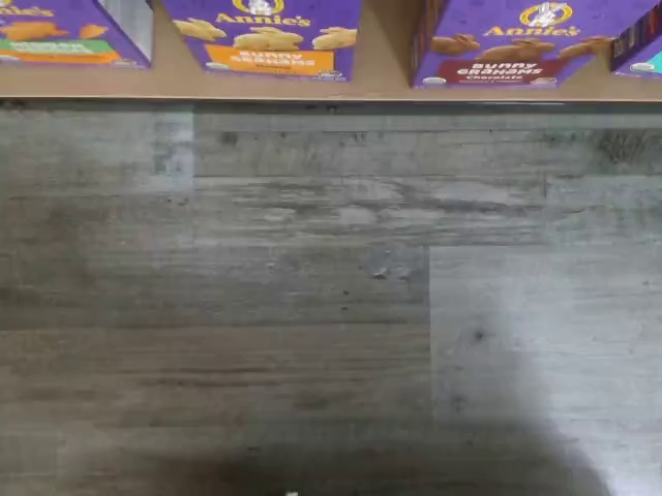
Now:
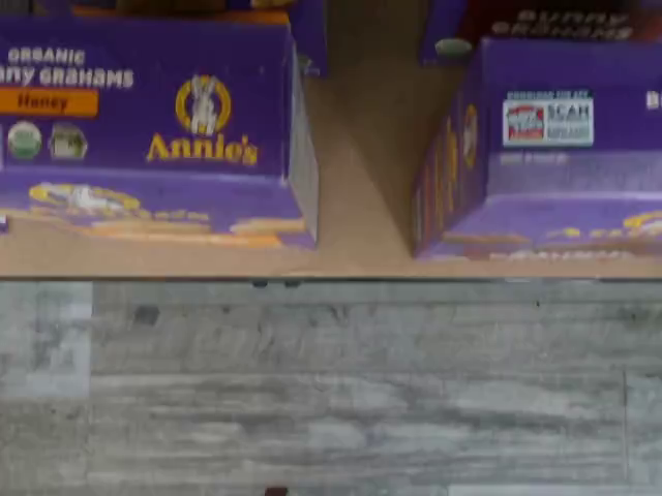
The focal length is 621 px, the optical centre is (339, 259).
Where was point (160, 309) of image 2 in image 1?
[239, 134]
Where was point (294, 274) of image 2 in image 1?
[335, 98]
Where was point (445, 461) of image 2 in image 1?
[428, 232]
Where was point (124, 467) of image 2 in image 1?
[218, 237]
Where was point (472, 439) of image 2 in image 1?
[445, 218]
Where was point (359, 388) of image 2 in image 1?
[372, 186]
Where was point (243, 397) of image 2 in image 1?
[296, 192]
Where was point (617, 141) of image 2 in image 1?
out of view
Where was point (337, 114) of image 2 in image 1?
out of view
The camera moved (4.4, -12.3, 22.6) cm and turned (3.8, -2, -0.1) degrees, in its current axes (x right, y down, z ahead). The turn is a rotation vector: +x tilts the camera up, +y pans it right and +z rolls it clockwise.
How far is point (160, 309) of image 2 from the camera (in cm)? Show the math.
Same point in image 1: (239, 134)
Lens distortion: small
Corrected for the turn = (239, 134) rotated by (-3.8, 2, 0.1) degrees = (262, 177)
Shift in y = 177 − 309 = -132 px
Pixels from centre = 177 − 259 = -82 px
Depth = (focal length × move down − pixels from centre × move ahead) / shift = (621 × (-12.3) − (-82) × 22.6) / (-132) = (-7638.3 − (-1853.2)) / (-132) = -5785.1 / (-132) = 43.8 cm
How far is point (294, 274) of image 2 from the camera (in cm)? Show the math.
Same point in image 1: (335, 98)
Lens distortion: small
Corrected for the turn = (335, 98) rotated by (-3.8, 2, 0.1) degrees = (357, 141)
Shift in y = 141 − 274 = -133 px
Pixels from centre = 141 − 259 = -118 px
Depth = (focal length × move down − pixels from centre × move ahead) / shift = (621 × (-12.3) − (-118) × 22.6) / (-133) = (-7638.3 − (-2666.8)) / (-133) = -4971.5 / (-133) = 37.4 cm
